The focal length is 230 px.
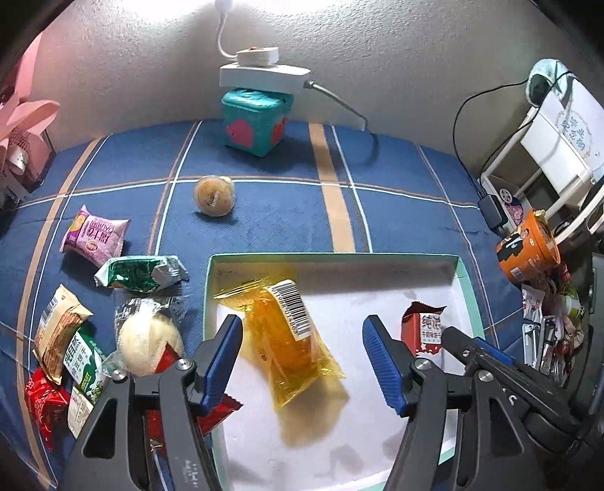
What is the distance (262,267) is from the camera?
0.676ft

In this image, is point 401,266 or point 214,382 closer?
point 214,382

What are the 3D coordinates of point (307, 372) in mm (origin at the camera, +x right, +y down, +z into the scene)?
(5, 84, 158)

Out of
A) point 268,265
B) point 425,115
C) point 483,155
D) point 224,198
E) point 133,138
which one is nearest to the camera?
point 268,265

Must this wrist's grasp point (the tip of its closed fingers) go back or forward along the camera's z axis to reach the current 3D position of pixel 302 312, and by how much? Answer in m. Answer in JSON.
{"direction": "forward", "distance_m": 0.038}

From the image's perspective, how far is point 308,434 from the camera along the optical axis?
15.9 centimetres

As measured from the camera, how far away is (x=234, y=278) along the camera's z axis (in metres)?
0.202

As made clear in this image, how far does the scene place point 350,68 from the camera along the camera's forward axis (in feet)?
0.902

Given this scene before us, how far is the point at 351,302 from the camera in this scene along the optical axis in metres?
0.223

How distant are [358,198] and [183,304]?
0.242 m

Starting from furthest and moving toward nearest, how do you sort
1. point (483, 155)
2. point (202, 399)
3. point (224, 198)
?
1. point (483, 155)
2. point (224, 198)
3. point (202, 399)

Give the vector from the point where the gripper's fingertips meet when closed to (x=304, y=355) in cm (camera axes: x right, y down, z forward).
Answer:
(0.4, 3.5, 2.5)

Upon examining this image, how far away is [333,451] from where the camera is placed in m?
0.153

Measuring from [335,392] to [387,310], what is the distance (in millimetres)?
99

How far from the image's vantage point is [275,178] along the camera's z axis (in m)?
0.283

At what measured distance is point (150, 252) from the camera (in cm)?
20.8

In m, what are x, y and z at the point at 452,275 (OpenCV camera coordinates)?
(0.198, 0.023, 0.254)

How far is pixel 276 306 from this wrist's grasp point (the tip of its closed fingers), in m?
0.036

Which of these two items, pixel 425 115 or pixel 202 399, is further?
pixel 425 115

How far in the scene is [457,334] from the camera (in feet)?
0.467

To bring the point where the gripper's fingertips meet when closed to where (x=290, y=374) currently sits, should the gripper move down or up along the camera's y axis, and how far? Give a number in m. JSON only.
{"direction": "down", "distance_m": 0.049}

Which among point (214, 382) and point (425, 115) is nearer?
point (214, 382)

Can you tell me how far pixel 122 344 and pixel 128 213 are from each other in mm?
166

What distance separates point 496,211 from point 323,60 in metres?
0.413

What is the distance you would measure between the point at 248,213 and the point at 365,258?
13.3 centimetres

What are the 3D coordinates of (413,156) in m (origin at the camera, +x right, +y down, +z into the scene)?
(0.222, -0.198, 0.383)

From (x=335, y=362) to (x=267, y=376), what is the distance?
59 millimetres
